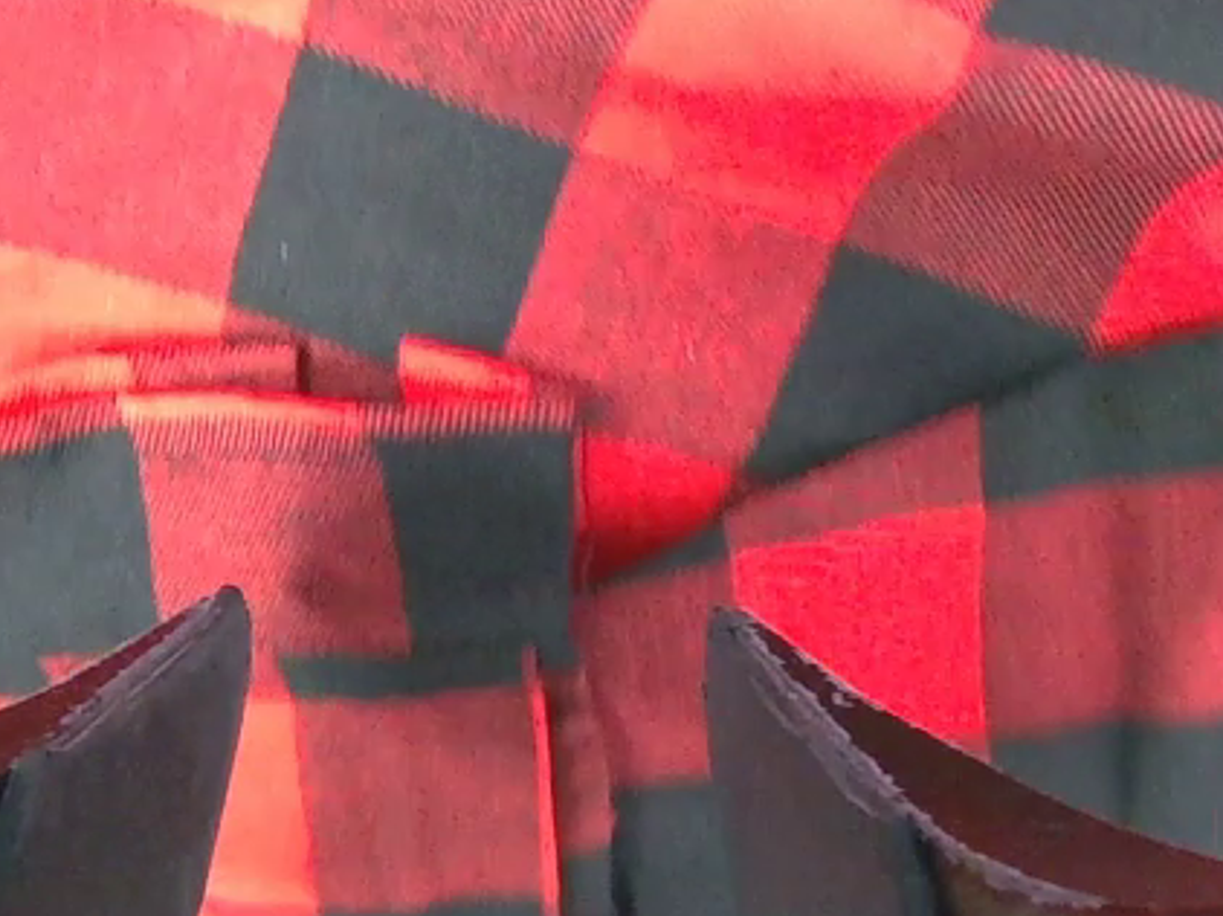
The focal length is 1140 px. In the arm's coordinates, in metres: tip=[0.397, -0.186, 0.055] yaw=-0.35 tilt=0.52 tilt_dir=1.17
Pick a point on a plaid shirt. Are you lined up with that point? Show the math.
Plaid shirt: pixel (511, 230)
Where the gripper would land: (474, 576)
Error right in the image: about 0.005 m
Error up in the image: about 0.047 m
Image right, in the arm's axes = (cos(yaw), sin(yaw)) = (cos(-0.35), sin(-0.35)) = (0.939, -0.343)
Image up, in the arm's axes = (-sin(yaw), cos(yaw)) = (0.343, 0.939)
Move = error right * image right + error up * image up = 0.005 * (0.939, -0.343) + 0.047 * (0.343, 0.939) = (0.021, 0.042) m
Goal = tip + move = (0.397, -0.186) + (0.021, 0.042) = (0.418, -0.144) m
Length of the move = sqrt(0.021^2 + 0.042^2) = 0.047 m
Lined up (within 0.02 m)? 0.047 >= 0.02, so no
